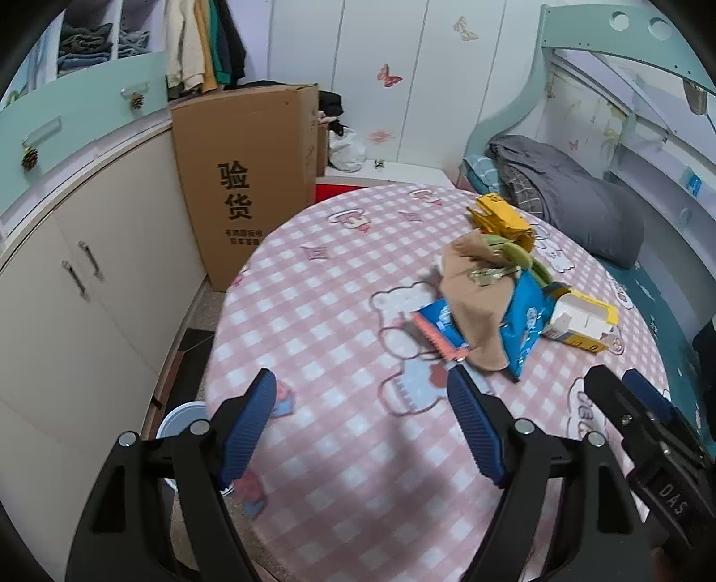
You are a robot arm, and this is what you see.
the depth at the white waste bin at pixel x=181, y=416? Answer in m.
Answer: 0.526
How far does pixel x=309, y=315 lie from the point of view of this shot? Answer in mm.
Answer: 211
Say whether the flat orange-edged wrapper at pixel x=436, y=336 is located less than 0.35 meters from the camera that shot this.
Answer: Yes
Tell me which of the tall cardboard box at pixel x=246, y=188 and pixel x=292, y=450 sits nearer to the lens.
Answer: pixel x=292, y=450
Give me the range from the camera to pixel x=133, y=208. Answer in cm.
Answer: 54.4
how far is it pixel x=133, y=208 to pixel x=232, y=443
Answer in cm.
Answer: 81.8
